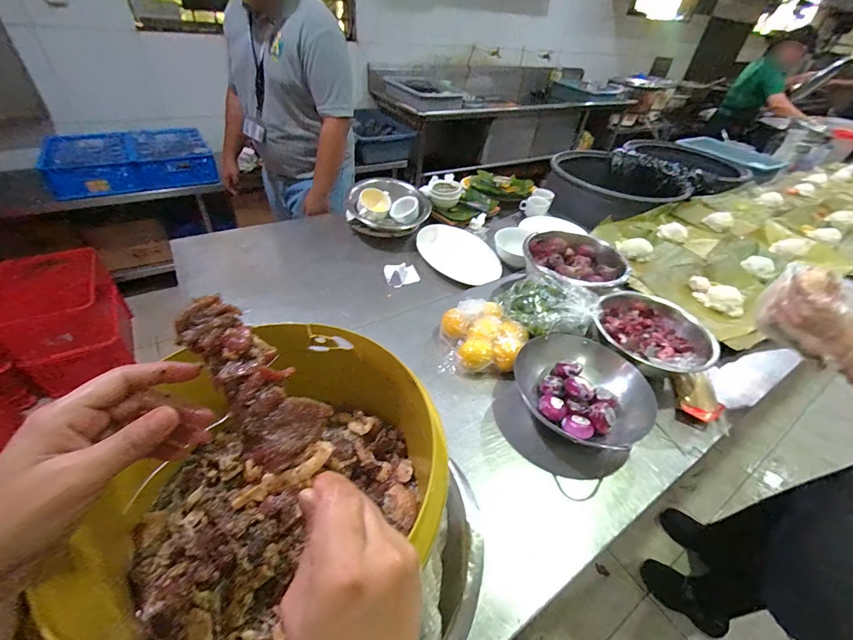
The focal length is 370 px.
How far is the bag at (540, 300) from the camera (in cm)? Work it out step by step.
Edges: (494, 297), (587, 333)
Physical size: about 22.8 cm
Size in pixels = sqrt((587 - 494)^2 + (333 - 297)^2) = 100 px
Distance = focal length * physical size / size in pixels = 370 * 22.8 / 100 = 84.4 cm
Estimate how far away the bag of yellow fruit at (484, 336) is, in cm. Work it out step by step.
Edges: (441, 335), (529, 335)
Physical size: about 19.0 cm
Size in pixels = 529 - 441 = 88 px
Distance = focal length * physical size / size in pixels = 370 * 19.0 / 88 = 79.9 cm
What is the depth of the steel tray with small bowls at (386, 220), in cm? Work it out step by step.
Edges: (345, 207), (432, 207)
Physical size: about 28.6 cm
Size in pixels = 432 - 345 = 87 px
Distance = focal length * physical size / size in pixels = 370 * 28.6 / 87 = 121.6 cm
